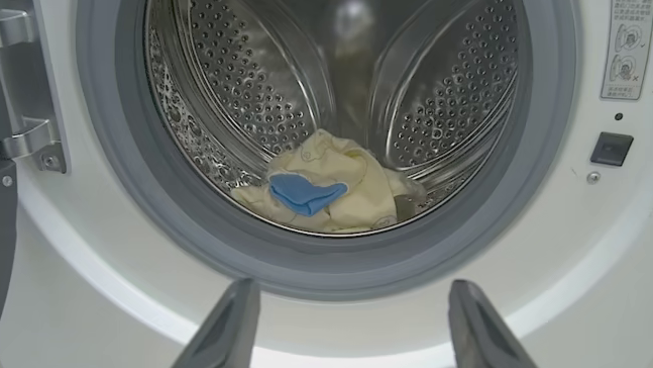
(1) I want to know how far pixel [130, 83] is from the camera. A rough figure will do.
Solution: 37 cm.
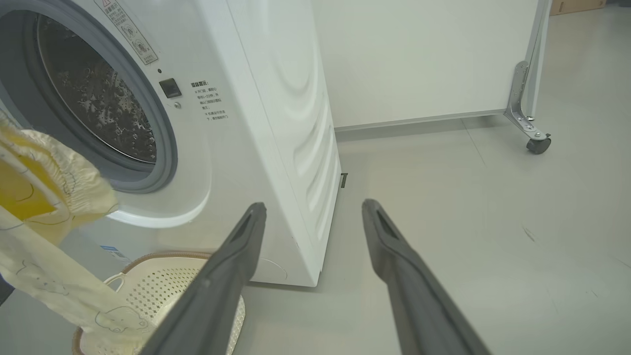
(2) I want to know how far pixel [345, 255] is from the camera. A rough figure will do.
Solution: 61 cm.
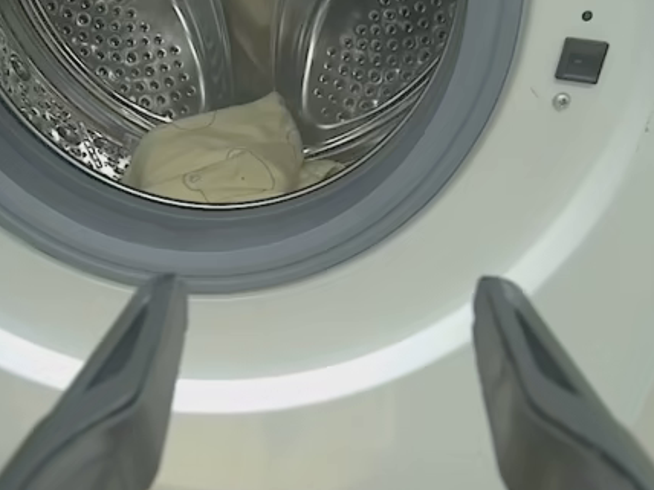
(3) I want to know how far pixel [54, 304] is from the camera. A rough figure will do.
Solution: 46 cm.
